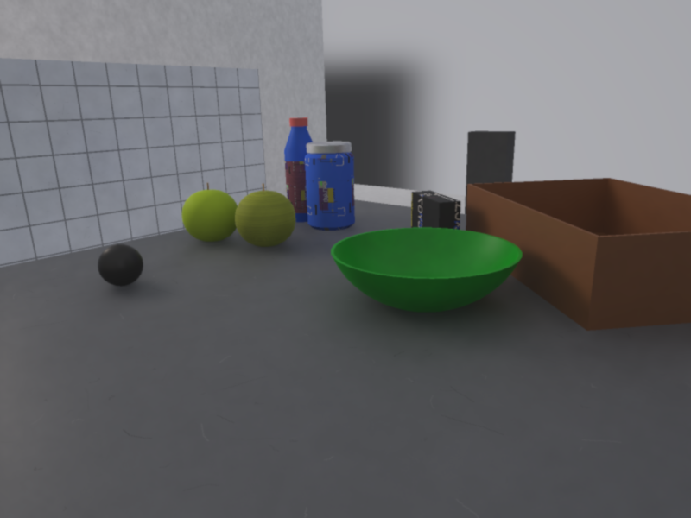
How far away from the viewer does the jar at x=330, y=185 sit in centimetres? No need to be exact.

76

How far away from the viewer does the bowl at x=426, y=262 sit in centimetres? No need to be exact.

56

What's the distance from my viewpoint to the bottle at x=297, y=167 in centimetres? No need to be exact.

82

